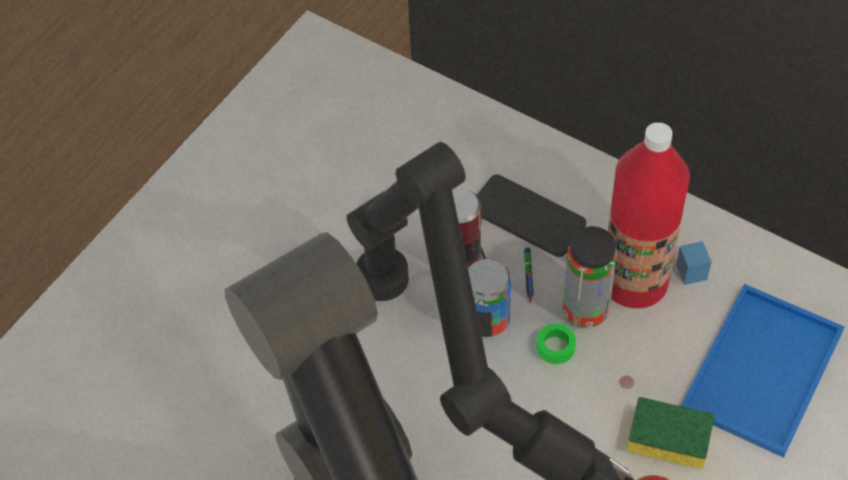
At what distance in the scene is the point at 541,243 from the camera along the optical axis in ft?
6.494

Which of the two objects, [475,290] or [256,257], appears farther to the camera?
[256,257]

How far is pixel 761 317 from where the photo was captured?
1.911 metres

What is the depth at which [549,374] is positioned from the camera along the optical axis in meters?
1.876

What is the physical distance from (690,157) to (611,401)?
702 mm

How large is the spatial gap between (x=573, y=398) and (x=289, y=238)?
1.464 ft

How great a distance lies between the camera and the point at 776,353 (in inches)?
74.02

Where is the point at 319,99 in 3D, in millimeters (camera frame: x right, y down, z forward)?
(-151, -203, 2143)

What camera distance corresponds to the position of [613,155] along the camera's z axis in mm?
2551

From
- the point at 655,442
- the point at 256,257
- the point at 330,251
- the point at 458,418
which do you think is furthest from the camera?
the point at 256,257

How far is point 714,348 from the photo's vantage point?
187.6cm

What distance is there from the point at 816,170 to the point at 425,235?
912 millimetres

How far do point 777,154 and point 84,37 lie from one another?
1.799 meters

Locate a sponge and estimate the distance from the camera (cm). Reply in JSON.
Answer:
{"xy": [670, 432], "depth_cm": 178.9}

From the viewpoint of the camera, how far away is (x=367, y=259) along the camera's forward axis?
1.900 m

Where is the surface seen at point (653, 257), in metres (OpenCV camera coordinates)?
(0.283, 0.022, 1.829)

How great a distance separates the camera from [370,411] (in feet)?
4.882

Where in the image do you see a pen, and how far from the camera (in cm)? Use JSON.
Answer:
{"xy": [528, 273], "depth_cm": 195.2}

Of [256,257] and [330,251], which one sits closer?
[330,251]
